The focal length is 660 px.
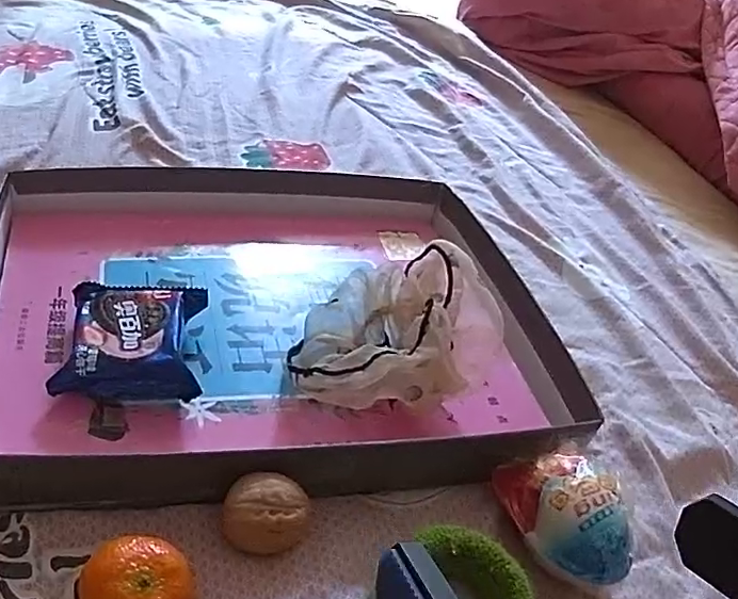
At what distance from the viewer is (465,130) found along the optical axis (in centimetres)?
61.4

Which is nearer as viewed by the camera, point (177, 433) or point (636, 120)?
point (177, 433)

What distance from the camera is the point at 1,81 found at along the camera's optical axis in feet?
1.623

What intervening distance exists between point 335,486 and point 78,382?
121 millimetres

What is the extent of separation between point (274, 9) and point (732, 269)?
0.608m

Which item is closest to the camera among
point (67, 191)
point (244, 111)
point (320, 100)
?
point (67, 191)

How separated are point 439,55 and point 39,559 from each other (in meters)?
0.736

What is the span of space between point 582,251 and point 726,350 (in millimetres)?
140

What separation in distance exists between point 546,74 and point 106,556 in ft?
2.876

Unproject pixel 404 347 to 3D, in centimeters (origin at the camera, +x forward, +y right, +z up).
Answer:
(30.9, 1.7, -2.2)

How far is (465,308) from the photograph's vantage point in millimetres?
312

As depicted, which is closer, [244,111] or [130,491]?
[130,491]

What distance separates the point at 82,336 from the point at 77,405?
0.104ft

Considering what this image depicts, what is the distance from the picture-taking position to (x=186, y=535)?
23.9cm

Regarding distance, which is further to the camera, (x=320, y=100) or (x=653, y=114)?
(x=653, y=114)

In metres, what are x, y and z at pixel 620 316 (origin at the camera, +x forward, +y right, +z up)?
(0.439, 0.178, -0.007)

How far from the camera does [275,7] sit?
2.580 feet

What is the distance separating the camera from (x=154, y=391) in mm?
283

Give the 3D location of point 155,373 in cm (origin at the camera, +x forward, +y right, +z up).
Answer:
(27.3, -9.2, -3.2)

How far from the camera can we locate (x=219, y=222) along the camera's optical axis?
411 mm

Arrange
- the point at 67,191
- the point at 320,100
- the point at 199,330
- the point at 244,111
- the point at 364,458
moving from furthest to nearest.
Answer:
the point at 320,100
the point at 244,111
the point at 67,191
the point at 199,330
the point at 364,458

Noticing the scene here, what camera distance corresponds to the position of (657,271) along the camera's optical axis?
1.736 ft

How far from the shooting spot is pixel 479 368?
0.313 meters
